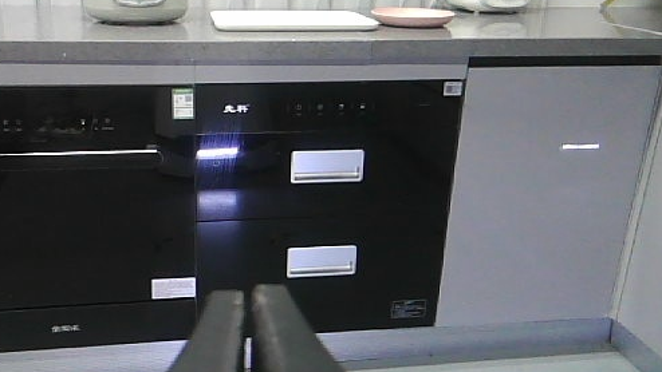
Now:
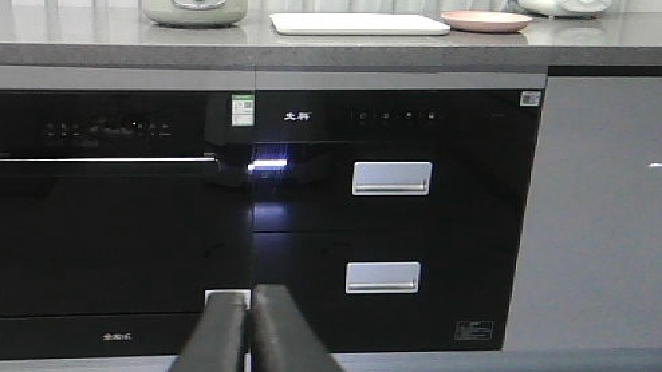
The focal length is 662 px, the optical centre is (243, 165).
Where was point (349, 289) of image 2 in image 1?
[290, 273]
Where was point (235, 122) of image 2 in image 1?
[176, 115]
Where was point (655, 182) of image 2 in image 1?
[569, 165]
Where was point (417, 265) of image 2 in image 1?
[353, 248]
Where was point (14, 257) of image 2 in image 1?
out of view
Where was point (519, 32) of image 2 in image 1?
[444, 27]
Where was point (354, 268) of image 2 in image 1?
[294, 253]
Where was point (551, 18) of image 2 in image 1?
[476, 13]
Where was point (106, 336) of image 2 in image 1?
[55, 328]
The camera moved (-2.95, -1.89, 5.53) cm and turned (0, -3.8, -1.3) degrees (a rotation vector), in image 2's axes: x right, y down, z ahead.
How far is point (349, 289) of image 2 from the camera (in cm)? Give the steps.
Same point in image 1: (290, 273)
Lens distortion: small
Without the rotation = (290, 273) rotated by (0, 3.8, 1.3) degrees = (332, 275)
Shift in x = 332 - 349 = -17 px
Pixels from centre = 332 - 243 = 89 px
Depth = (focal length * move right - pixels from centre * move ahead) / shift = (662 * (-2.95) - 89 * 5.53) / (-17) = (-1952.9 - 492.17) / (-17) = -2445.07 / (-17) = 143.8 cm
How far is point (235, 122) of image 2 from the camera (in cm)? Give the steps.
Same point in image 1: (176, 115)
Lens distortion: small
Without the rotation = (176, 115) rotated by (0, 3.8, 1.3) degrees = (221, 114)
Shift in x = 221 - 235 = -14 px
Pixels from centre = 221 - 243 = -22 px
Depth = (focal length * move right - pixels from centre * move ahead) / shift = (662 * (-2.95) - (-22) * 5.53) / (-14) = (-1952.9 - (-121.66)) / (-14) = -1831.24 / (-14) = 130.8 cm
